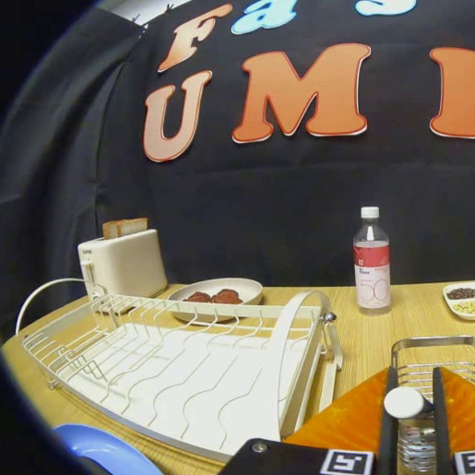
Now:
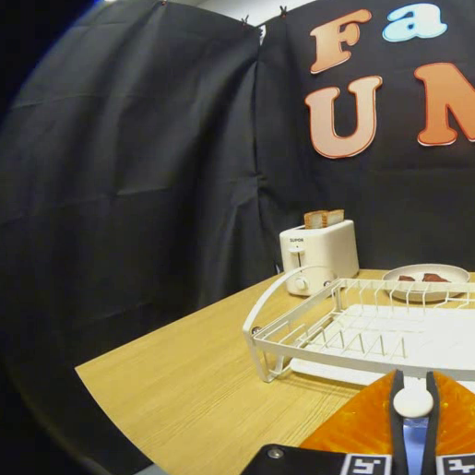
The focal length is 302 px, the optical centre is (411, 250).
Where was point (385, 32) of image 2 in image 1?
[235, 25]
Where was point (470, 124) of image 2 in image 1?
[288, 116]
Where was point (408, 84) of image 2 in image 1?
[235, 76]
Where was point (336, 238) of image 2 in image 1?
[125, 249]
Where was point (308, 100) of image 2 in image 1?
[148, 100]
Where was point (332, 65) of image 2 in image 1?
[177, 61]
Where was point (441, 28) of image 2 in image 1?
[289, 16]
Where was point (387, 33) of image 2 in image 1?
[237, 26]
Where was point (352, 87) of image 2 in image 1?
[185, 83]
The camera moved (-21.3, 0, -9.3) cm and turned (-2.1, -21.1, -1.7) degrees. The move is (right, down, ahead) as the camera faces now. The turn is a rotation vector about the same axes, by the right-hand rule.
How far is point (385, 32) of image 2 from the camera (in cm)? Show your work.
Same point in image 1: (235, 25)
Lens distortion: too large to triangulate
Depth ≈ 77.1 cm
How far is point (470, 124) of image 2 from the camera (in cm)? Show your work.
Same point in image 1: (288, 116)
Lens distortion: too large to triangulate
Depth ≈ 76.8 cm
